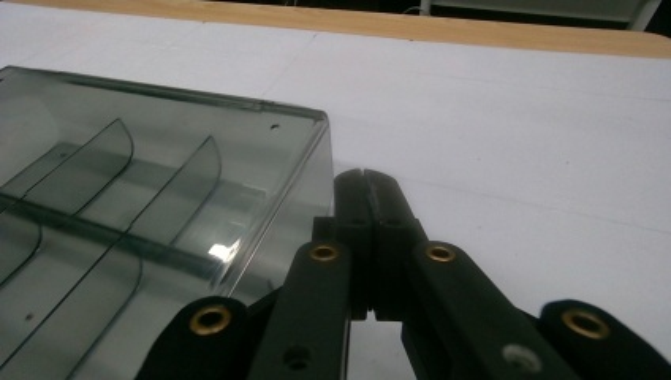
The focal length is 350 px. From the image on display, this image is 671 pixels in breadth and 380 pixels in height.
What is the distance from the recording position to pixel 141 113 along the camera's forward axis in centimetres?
16.9

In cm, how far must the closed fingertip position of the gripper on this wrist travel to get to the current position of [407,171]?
7.2

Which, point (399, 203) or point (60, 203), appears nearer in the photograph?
point (399, 203)

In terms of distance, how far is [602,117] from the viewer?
196 mm

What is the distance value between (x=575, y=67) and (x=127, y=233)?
290mm

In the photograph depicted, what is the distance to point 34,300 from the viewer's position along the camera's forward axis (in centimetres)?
14.1

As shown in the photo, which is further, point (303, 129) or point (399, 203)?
point (303, 129)

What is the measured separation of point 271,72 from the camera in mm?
254

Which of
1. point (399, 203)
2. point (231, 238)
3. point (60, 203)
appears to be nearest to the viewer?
point (399, 203)

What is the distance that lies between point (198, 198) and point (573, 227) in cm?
17.5

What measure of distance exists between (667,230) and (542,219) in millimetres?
49

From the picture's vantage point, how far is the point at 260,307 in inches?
2.60

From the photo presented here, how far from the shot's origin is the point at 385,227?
7.7 centimetres

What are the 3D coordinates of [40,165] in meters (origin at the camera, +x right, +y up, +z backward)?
(-0.170, 0.014, -0.197)

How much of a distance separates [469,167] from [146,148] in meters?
0.182

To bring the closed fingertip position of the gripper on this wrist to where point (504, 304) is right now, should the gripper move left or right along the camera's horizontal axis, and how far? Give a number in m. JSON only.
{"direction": "right", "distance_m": 0.019}

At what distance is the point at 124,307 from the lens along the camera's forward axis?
137 millimetres

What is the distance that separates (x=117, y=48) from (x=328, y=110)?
0.219m

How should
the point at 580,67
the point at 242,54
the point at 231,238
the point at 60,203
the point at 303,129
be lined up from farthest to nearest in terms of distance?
the point at 242,54 > the point at 580,67 > the point at 60,203 > the point at 231,238 > the point at 303,129

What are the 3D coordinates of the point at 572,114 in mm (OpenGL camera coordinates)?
(138, 44, -199)

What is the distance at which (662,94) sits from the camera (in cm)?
20.6

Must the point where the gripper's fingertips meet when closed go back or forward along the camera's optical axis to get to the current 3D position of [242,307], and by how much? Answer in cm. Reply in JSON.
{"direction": "back", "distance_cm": 5.1}

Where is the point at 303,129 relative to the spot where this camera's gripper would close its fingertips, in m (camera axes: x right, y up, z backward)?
(-0.021, 0.030, -0.019)

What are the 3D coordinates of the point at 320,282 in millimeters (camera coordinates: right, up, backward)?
(-3, -17, -64)

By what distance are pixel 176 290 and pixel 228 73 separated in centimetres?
17.4

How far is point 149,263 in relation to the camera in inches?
5.90

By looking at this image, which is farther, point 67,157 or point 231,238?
point 67,157
